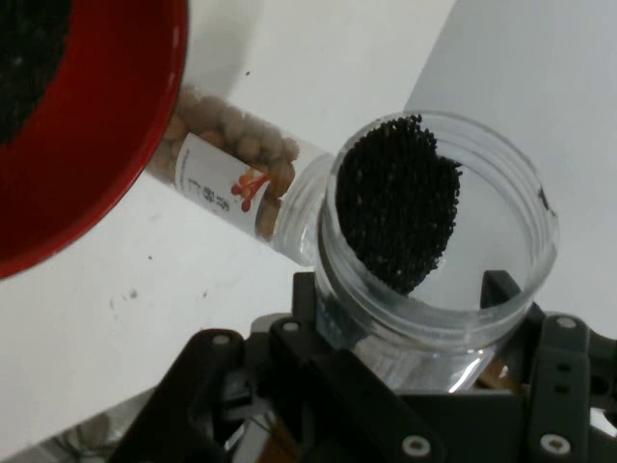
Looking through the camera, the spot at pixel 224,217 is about 34 cm away.
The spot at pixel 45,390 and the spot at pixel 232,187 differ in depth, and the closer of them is the spot at pixel 232,187.
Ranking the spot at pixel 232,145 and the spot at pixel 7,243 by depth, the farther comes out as the spot at pixel 232,145.
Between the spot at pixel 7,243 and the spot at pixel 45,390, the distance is 19 cm.
